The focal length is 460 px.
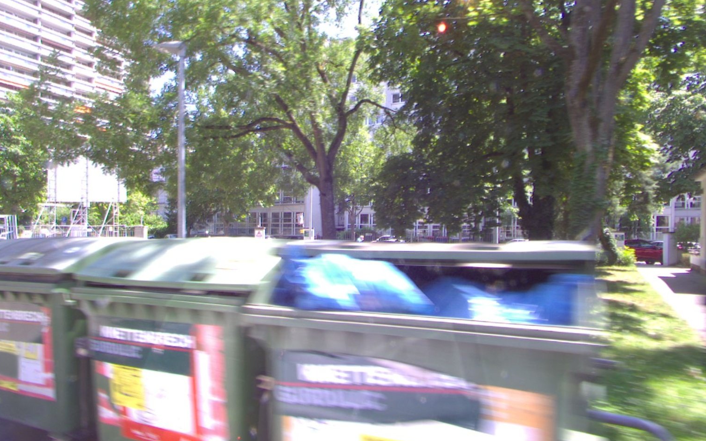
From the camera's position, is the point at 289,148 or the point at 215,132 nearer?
the point at 215,132

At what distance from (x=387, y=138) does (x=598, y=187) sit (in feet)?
42.7

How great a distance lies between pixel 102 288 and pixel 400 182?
14865 mm

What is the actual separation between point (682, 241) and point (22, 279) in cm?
3141

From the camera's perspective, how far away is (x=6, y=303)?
113 inches

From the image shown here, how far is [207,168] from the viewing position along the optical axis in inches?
735

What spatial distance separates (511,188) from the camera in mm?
14148

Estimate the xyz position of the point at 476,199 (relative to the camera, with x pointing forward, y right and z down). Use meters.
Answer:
(14.59, 3.87, -0.65)

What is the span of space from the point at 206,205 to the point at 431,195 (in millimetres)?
40059

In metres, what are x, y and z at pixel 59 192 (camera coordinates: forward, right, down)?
(27.74, -18.24, -1.70)

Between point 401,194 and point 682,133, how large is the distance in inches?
781

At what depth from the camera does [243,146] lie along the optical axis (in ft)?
53.9

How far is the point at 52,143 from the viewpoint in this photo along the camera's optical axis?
1077cm

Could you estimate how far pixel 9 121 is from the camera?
30481 millimetres

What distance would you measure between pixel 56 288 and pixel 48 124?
10.1m

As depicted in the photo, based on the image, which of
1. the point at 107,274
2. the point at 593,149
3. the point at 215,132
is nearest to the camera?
the point at 107,274

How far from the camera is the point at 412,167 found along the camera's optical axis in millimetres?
18215

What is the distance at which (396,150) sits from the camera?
22122 millimetres

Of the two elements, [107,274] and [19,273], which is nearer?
[107,274]

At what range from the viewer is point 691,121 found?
2811 centimetres

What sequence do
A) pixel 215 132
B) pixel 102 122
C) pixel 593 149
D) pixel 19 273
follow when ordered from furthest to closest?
pixel 215 132, pixel 102 122, pixel 593 149, pixel 19 273

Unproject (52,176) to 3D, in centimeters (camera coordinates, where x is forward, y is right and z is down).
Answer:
(2765, -1862, -262)
